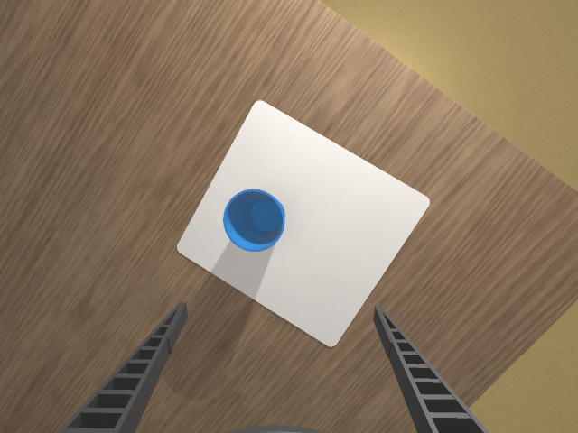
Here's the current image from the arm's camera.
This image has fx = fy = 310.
<question>What is the depth value of the cup seen at <254, 220>? Round it. Tell me briefly.</question>
<answer>20 inches or so.</answer>
<question>What is the depth value of the surface at <536, 311>? Round it. Tell me briefly.</question>
<answer>18 inches or so.</answer>
<question>What is the depth value of the surface at <533, 23>? Round it. Tell me briefly.</question>
<answer>49 inches or so.</answer>
<question>What is the depth value of the surface at <505, 316>? Round it. Tell me briefly.</question>
<answer>19 inches or so.</answer>
